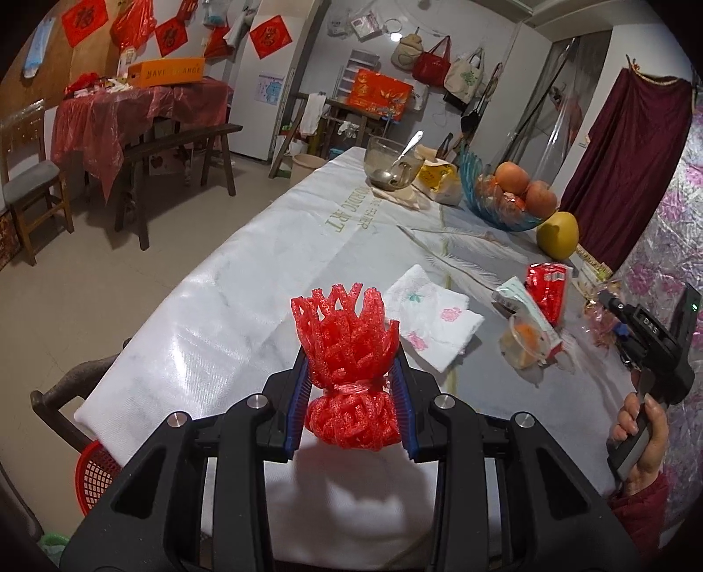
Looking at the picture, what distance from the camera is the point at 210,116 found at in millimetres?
1271

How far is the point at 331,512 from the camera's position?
10.0 centimetres

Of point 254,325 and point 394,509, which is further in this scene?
point 254,325

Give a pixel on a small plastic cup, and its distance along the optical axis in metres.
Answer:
(525,341), 0.216 metres

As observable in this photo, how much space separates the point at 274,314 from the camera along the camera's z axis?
0.187 meters

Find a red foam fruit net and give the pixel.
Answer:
[349, 374]

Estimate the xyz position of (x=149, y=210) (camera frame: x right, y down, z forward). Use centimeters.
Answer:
(-124.3, -44.1, 127.5)

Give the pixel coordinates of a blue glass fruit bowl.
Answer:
[477, 189]

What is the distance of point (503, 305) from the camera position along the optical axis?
28.3 centimetres

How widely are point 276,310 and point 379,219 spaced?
219 mm

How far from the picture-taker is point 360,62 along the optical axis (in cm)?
167.9

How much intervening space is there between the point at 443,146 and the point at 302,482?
2.509m

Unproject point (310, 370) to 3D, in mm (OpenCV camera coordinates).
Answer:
(-17, 35, 102)

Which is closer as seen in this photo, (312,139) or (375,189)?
(375,189)

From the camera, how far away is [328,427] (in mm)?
91

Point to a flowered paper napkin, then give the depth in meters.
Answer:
(433, 323), 0.230 meters

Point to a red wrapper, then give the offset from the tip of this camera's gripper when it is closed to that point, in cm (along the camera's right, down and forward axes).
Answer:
(547, 288), offset (26.6, -2.7, 16.8)

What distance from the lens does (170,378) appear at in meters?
0.124

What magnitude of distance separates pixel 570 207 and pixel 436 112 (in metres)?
1.562

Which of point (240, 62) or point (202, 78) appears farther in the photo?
point (240, 62)

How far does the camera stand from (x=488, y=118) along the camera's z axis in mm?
1722

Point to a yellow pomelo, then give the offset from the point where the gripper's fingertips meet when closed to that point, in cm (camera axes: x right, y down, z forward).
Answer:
(558, 235), offset (51.3, -15.1, 39.3)

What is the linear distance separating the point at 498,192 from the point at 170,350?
2.005 ft
